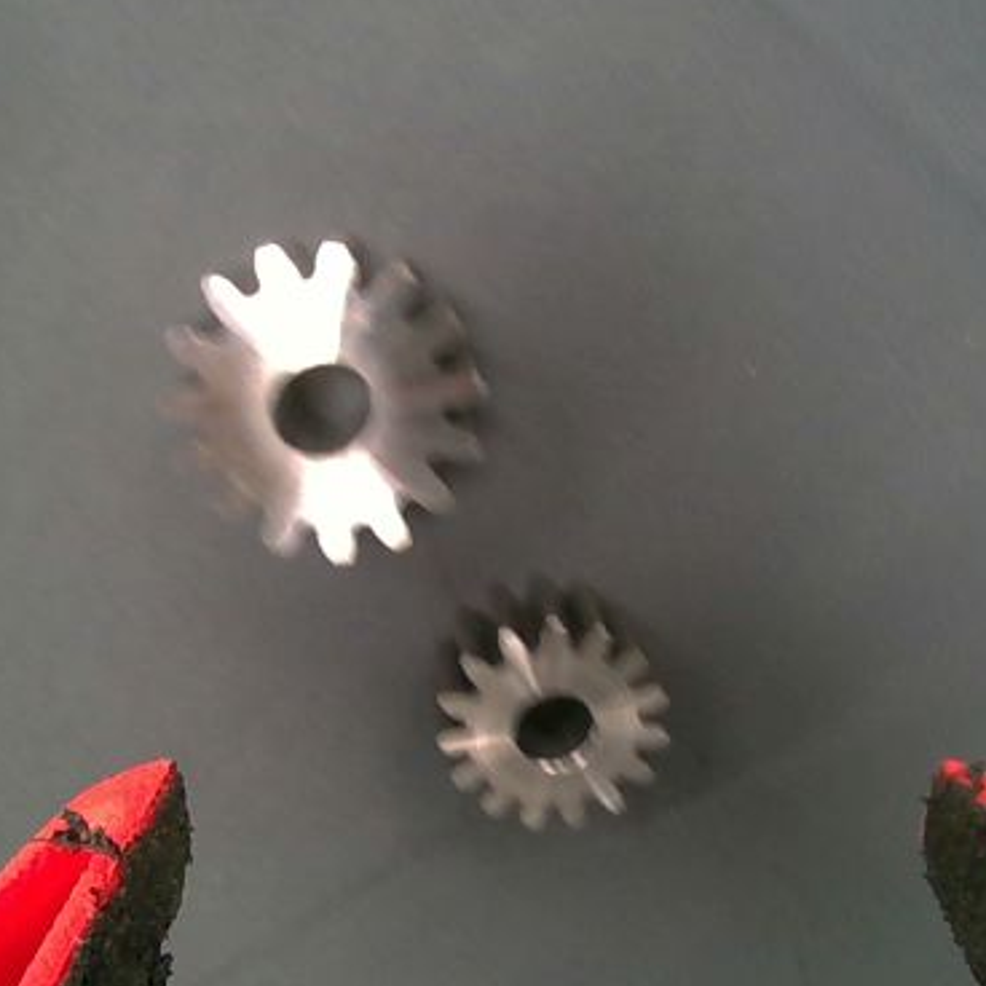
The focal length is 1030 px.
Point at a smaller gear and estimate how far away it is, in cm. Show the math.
Pixel: (550, 719)
Edge pixels: (537, 593), (565, 822)
Size in pixels = √((565 − 537)² + (822 − 593)²) = 231 px
Actual size ≈ 4.3 cm
Depth = focal length × actual size ÷ size in pixels = 1030 × 4.3 ÷ 231 = 19.2 cm
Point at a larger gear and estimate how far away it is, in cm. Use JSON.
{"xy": [322, 405], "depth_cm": 16.7}
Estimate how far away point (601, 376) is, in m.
0.185
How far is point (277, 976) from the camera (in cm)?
22.6
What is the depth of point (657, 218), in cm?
17.6
